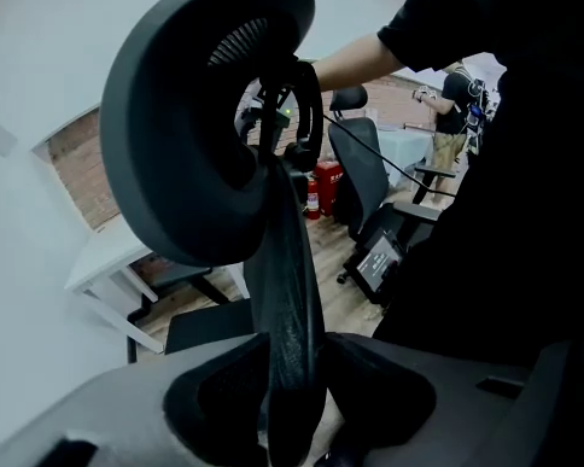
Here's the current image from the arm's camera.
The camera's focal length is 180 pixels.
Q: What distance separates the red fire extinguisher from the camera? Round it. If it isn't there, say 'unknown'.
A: roughly 1.8 m
